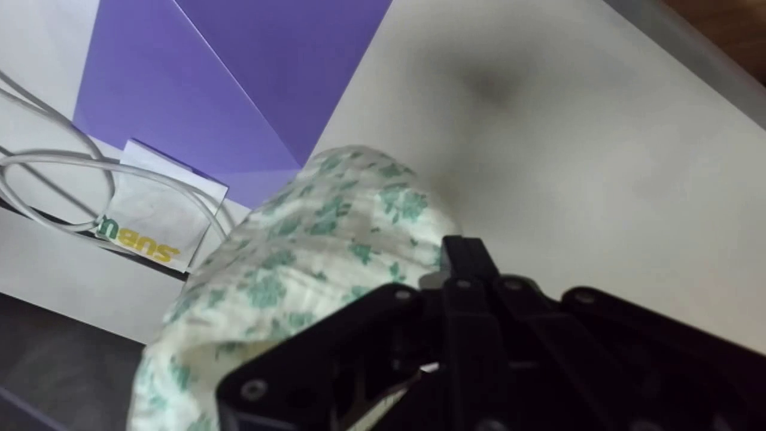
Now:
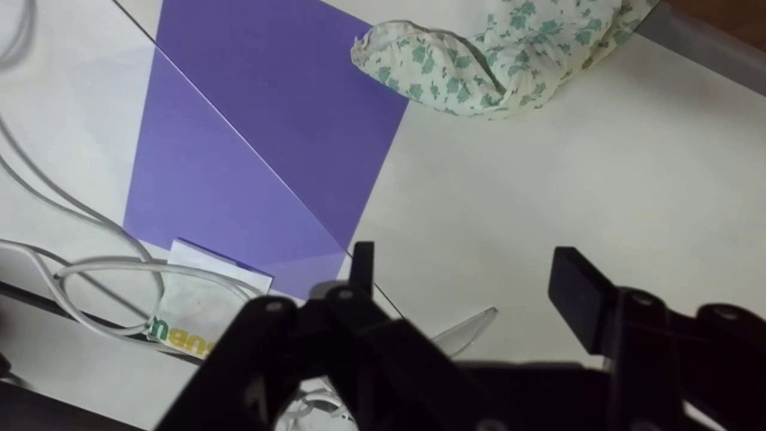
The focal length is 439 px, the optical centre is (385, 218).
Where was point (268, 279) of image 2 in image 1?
[223, 188]
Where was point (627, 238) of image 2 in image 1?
[554, 181]
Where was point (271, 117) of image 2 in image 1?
[238, 24]
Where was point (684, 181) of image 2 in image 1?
[609, 135]
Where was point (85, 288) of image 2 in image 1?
[27, 180]
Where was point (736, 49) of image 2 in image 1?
[671, 20]
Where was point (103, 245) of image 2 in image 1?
[49, 138]
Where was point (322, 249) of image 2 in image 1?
[279, 163]
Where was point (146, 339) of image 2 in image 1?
[95, 236]
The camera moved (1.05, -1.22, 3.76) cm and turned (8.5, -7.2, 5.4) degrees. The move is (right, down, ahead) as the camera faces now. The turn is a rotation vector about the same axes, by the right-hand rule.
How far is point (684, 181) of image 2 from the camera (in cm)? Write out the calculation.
In image 1: (609, 135)
Lens distortion: small
Without the rotation = (609, 135) rotated by (-8.5, 7.2, -5.4) degrees = (671, 173)
Parallax in x = 671 - 684 = -13 px
Pixels from centre = 671 - 385 = 286 px
Depth = (focal length × move right - pixels from centre × move ahead) / parallax = (439 × 1.05 - 286 × 3.76) / (-13) = (460.95 - 1075.36) / (-13) = -614.41 / (-13) = 47.3 cm
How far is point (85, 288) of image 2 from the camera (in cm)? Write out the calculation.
In image 1: (27, 180)
Lens distortion: small
Without the rotation = (27, 180) rotated by (-8.5, 7.2, -5.4) degrees = (111, 274)
Parallax in x = 111 - 85 = 26 px
Pixels from centre = 111 - 385 = -274 px
Depth = (focal length × move right - pixels from centre × move ahead) / parallax = (439 × 1.05 - (-274) × 3.76) / 26 = (460.95 - (-1030.24)) / 26 = 1491.19 / 26 = 57.4 cm
